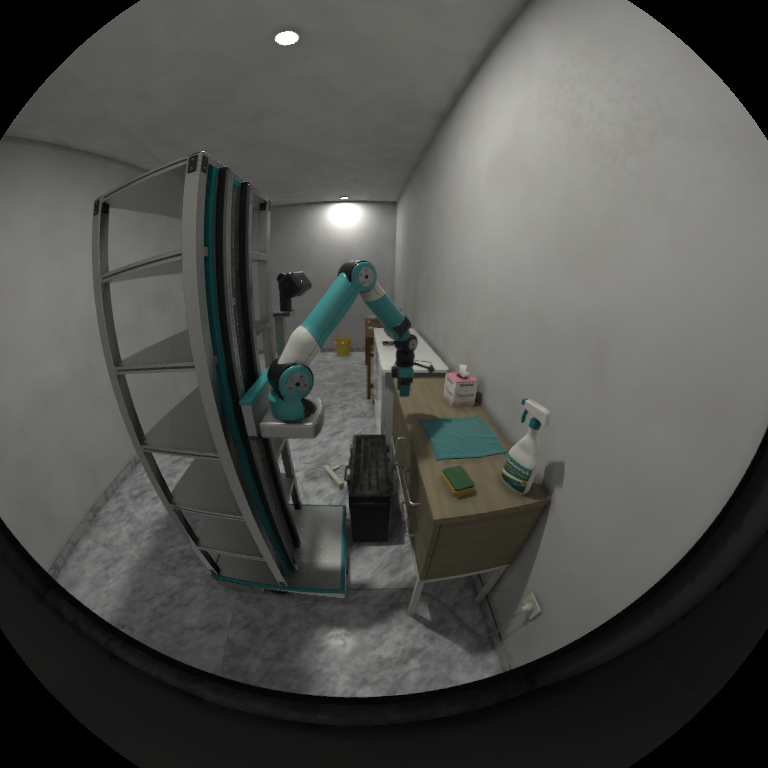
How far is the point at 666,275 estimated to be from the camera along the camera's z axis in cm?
28.3

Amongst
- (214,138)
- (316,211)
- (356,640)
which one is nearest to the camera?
(356,640)

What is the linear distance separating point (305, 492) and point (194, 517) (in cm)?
79.8

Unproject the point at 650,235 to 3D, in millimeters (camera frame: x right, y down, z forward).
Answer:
(521, -290, 294)

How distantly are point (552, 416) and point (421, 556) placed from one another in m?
0.606

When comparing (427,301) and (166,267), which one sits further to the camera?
(427,301)

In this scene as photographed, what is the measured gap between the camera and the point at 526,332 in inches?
32.50

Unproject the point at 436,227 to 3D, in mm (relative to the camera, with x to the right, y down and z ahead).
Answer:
(390, -1163, 1786)

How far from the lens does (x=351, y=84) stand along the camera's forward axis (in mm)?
901

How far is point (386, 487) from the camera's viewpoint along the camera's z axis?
4.145 ft

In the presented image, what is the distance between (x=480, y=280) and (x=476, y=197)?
17.26 inches

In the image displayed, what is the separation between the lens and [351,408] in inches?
110.96

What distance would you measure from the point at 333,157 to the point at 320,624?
352.5cm

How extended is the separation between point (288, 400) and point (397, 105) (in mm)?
1978

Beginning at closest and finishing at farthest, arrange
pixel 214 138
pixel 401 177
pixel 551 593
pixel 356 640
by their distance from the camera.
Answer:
pixel 551 593
pixel 356 640
pixel 214 138
pixel 401 177

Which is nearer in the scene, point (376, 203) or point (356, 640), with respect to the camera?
point (356, 640)

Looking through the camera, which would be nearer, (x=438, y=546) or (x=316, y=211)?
(x=438, y=546)

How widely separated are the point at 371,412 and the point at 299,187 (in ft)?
10.084

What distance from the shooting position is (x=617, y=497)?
0.414m

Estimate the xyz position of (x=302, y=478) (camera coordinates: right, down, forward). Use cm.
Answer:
(-58.0, 67.3, 181.5)

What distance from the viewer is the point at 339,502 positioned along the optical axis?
1.630m

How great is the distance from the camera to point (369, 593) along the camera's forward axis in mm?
1052

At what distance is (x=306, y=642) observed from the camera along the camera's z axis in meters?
0.777
